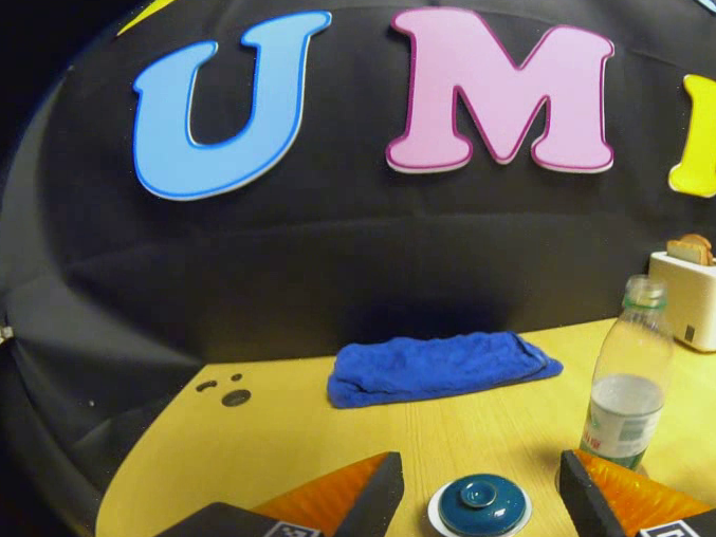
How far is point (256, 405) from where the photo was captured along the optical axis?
1.572 ft

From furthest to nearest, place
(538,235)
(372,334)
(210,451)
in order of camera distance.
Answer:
1. (372,334)
2. (538,235)
3. (210,451)

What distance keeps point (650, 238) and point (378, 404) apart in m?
0.588

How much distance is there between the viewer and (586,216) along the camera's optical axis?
45.0 centimetres

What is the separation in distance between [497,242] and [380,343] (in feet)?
0.901

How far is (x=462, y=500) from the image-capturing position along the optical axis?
0.580 ft

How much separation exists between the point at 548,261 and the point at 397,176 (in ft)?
0.961

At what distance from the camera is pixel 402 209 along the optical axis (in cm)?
47.3

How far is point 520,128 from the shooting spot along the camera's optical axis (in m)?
0.412

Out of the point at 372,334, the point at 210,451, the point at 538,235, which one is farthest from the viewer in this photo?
the point at 372,334

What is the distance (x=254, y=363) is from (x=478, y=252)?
48.3cm

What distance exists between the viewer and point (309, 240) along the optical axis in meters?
0.495

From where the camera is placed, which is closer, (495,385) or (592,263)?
(495,385)

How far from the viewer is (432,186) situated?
457 mm

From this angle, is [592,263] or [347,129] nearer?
[347,129]

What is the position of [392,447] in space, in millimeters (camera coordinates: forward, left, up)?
(335, -26, -231)

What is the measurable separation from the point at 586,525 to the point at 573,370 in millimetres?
425

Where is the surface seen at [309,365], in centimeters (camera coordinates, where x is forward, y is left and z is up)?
(59.4, 9.8, -19.5)

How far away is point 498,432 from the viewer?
31.8 cm

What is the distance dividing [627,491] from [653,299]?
0.473ft

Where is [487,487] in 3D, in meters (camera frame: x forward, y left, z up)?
(0.183, -0.080, -0.183)

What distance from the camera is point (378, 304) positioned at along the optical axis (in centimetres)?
53.5

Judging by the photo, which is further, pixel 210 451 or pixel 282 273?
pixel 282 273
